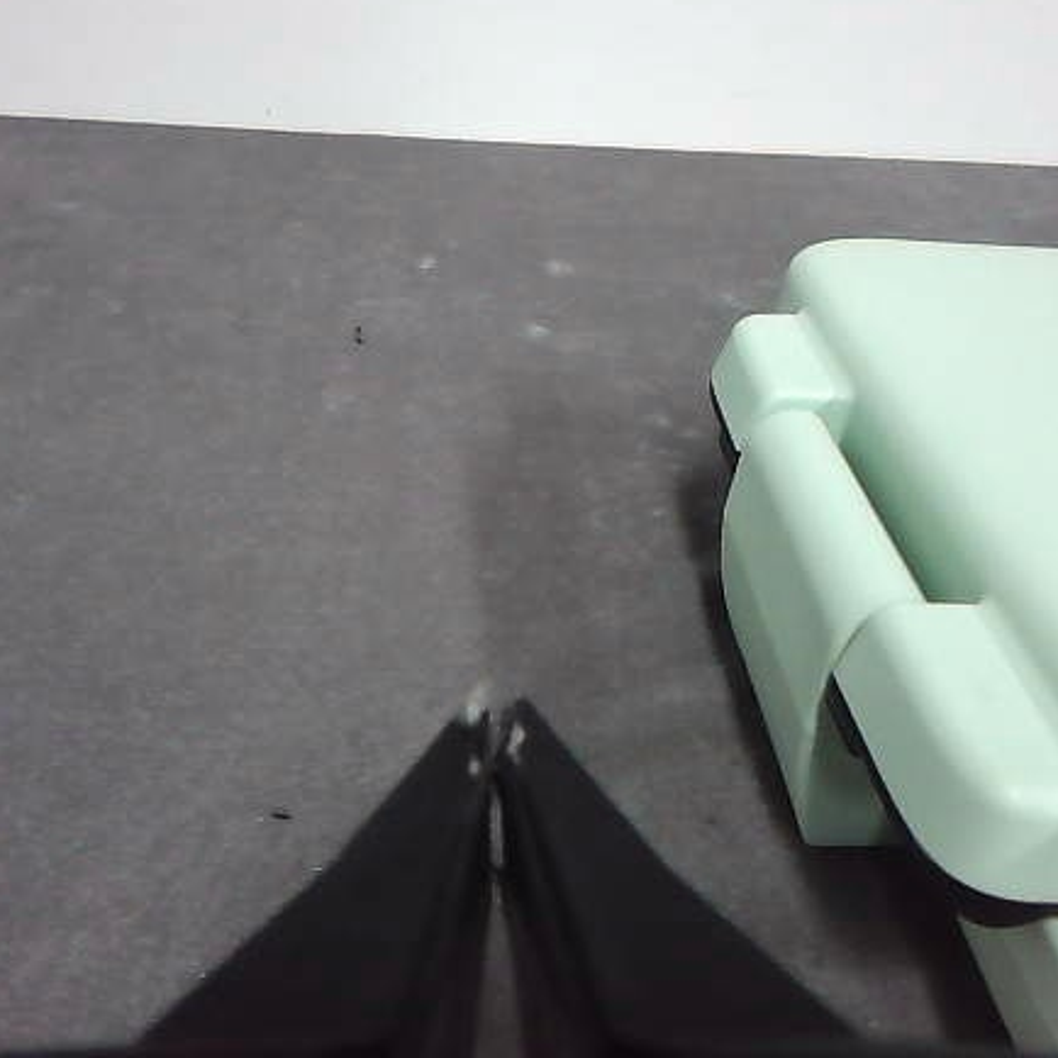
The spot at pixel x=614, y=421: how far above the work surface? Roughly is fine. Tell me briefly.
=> The spot at pixel x=614, y=421 is 0 centimeters above the work surface.
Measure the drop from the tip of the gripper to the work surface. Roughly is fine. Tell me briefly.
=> The fingertips are 12 centimeters off the work surface.
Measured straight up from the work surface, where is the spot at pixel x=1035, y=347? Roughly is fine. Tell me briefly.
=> The spot at pixel x=1035, y=347 is 9 centimeters above the work surface.
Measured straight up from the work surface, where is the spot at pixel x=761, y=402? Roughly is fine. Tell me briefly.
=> Measured up from the work surface, the spot at pixel x=761, y=402 is at 7 centimeters.
